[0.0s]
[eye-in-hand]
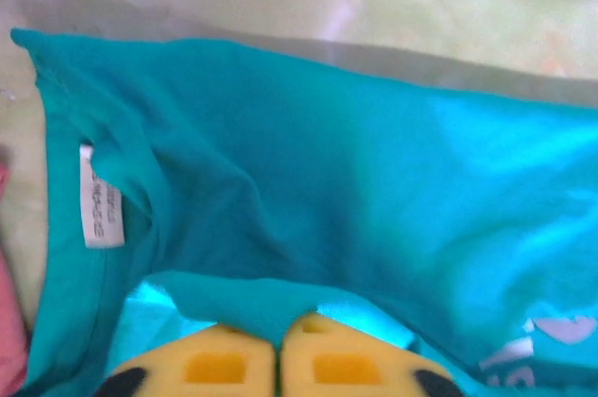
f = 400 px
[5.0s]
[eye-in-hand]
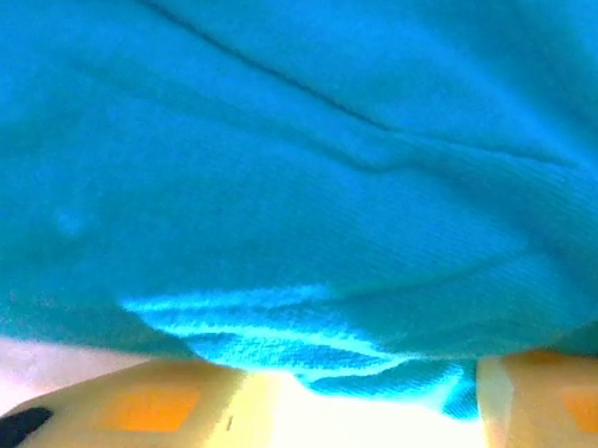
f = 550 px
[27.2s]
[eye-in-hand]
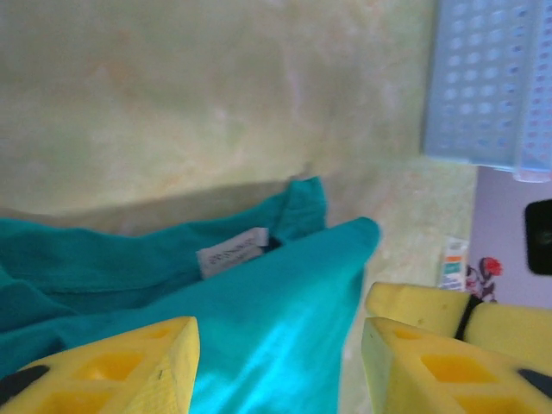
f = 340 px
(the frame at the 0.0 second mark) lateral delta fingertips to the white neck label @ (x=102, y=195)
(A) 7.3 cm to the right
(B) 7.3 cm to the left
B
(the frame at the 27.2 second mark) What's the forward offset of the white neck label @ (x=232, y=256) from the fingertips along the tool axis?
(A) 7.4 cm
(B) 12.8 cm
A
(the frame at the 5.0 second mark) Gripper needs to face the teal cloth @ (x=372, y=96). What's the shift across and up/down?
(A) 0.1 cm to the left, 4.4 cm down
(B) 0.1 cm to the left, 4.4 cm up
B
